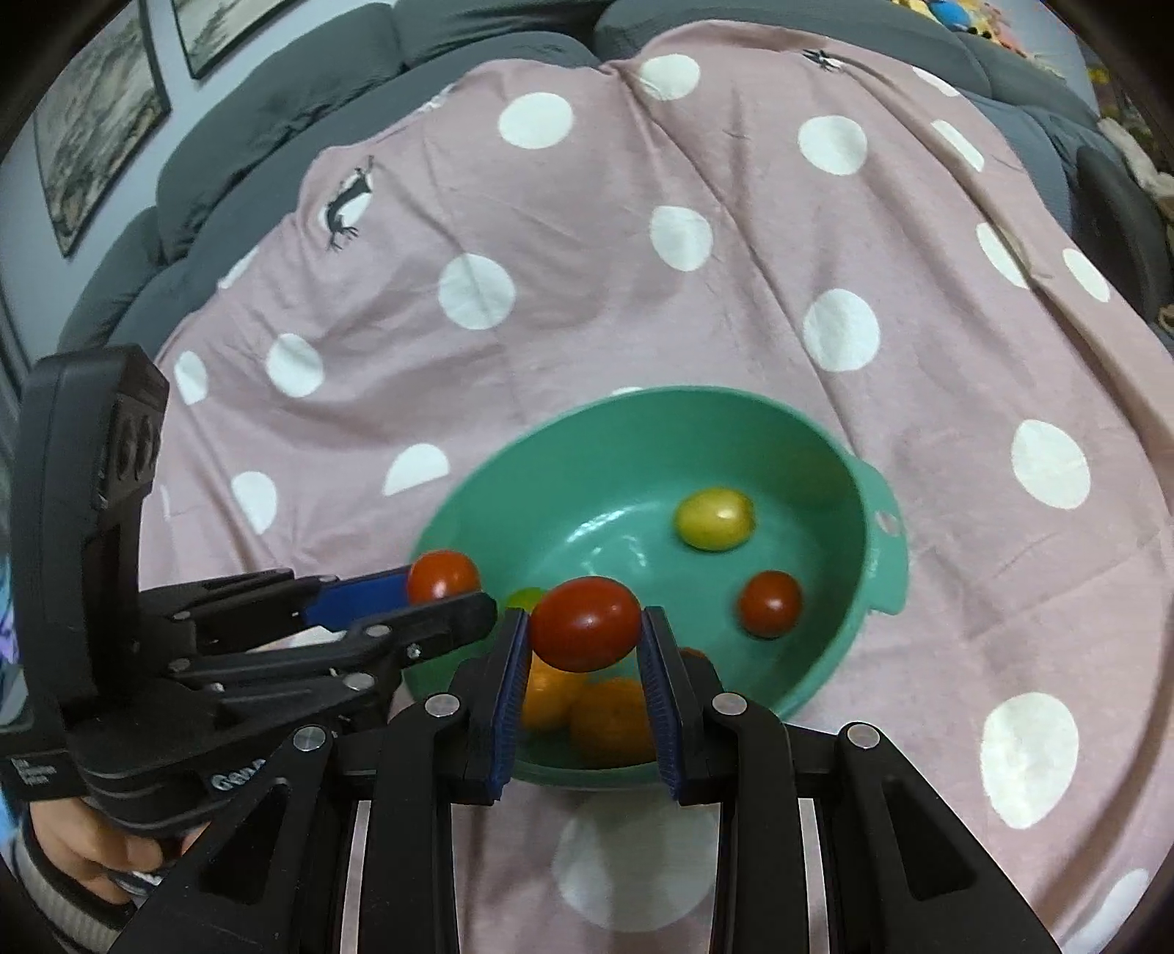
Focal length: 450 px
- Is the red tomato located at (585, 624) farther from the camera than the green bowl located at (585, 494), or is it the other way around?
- The more distant is the green bowl.
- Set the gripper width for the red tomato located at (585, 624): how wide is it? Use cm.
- I'd put it at 2.9 cm.
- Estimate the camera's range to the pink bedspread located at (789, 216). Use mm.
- About 304 mm from the camera.
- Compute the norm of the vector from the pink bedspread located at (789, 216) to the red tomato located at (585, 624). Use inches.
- Around 15.0 in, point to point.
